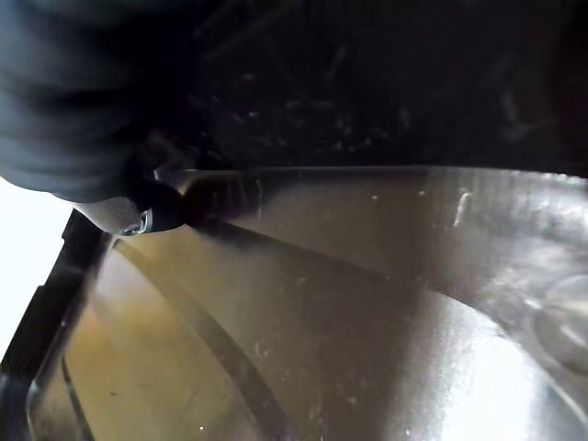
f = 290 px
Input: Going by depth from the camera, is the spot at pixel 337,260 the nearer one relative to the spot at pixel 494,245? Answer yes or no.
Output: No
Input: Is the spot at pixel 321,282 or the spot at pixel 516,272 the nearer one?
Output: spot at pixel 516,272
Input: In this picture, how far from the camera is the spot at pixel 285,272? Give it in millimeters. Just the number.
Output: 86
